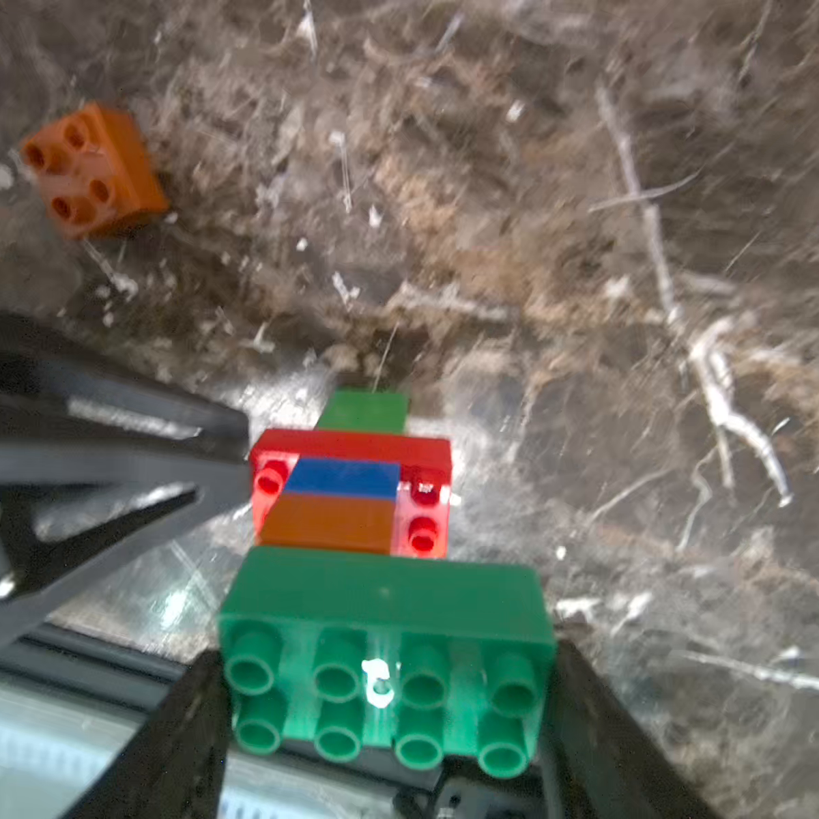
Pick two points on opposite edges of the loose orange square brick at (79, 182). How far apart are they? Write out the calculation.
Physical size ~ 3.9 cm
Edges: (43, 201), (147, 148)
Apparent size = sqrt((147 - 43)**2 + (201 - 148)**2) = 117 px
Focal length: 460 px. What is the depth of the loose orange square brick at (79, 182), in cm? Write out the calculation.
Distance from the camera = focal length * physical size / apparent size = 460 * 3.9 / 117 = 15.3 cm
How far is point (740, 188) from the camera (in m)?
0.156
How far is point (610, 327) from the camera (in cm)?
17.7
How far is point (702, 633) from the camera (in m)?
0.223
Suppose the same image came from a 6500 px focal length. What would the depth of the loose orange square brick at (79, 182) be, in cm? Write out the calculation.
Distance from the camera = focal length * physical size / apparent size = 6500 * 3.9 / 117 = 216.7 cm
